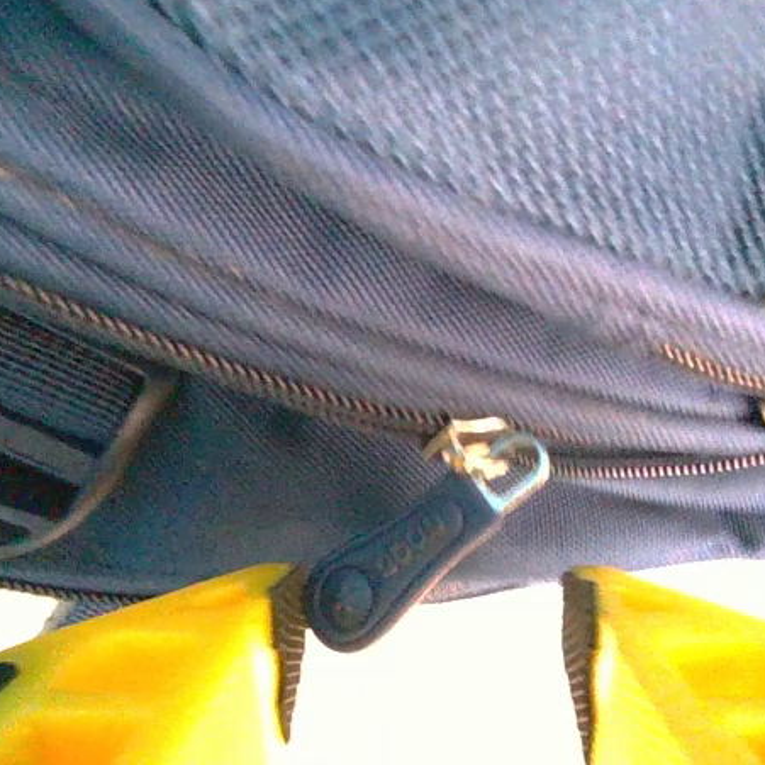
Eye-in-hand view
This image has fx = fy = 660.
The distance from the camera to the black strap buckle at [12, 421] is 9.0 centimetres.
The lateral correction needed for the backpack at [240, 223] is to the left.
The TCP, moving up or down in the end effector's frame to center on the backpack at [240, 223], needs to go 5.2 centimetres up.
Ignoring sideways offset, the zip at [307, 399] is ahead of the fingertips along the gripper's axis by 0.7 centimetres.
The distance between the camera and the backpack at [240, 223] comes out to 7.5 centimetres.
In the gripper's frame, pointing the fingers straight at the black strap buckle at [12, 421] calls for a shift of 5.8 centimetres to the left and 2.4 centimetres up.
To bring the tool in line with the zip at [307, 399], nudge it left.
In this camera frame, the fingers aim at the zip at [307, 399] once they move up.
